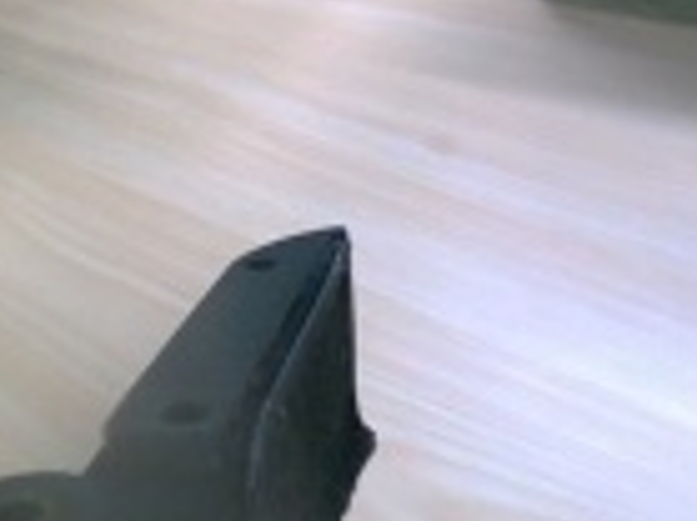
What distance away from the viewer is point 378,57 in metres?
0.314

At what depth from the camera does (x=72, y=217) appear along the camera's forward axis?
35.7 centimetres

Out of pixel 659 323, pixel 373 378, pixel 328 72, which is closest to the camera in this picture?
pixel 659 323

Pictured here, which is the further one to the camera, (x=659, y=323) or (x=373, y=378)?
(x=373, y=378)

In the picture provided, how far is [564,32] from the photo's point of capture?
0.901 feet

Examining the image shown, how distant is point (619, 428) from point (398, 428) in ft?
0.173

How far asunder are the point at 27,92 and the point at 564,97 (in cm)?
23.2

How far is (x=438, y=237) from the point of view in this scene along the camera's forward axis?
0.862ft

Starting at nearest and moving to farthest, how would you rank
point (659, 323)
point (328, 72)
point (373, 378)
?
point (659, 323)
point (373, 378)
point (328, 72)

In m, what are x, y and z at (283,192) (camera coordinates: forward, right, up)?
(0.306, -0.016, 0.019)

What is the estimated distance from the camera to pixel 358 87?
0.312 metres

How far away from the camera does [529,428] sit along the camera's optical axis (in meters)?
0.219

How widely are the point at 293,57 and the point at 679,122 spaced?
0.452 feet

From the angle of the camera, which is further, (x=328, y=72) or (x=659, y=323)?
(x=328, y=72)

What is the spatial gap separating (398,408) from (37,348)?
5.16 inches

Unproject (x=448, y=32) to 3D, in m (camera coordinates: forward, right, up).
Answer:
(0.302, 0.029, 0.063)

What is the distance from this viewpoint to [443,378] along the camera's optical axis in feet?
0.785

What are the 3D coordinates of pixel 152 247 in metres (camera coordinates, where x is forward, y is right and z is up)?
(0.325, -0.054, 0.004)

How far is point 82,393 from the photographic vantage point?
1.003 feet

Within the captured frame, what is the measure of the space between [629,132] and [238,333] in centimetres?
17.8

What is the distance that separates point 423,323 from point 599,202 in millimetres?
49

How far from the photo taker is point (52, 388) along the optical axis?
31.6 centimetres
